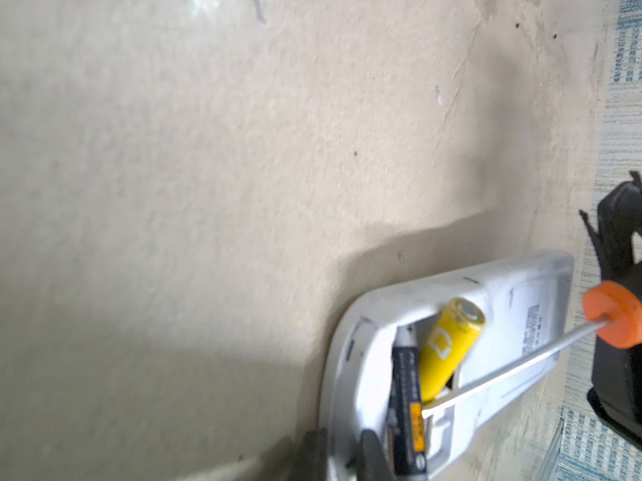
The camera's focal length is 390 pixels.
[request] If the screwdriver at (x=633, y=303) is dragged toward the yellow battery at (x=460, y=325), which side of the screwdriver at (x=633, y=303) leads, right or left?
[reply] Left
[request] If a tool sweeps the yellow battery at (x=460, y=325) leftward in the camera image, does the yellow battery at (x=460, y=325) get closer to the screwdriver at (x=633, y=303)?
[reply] No
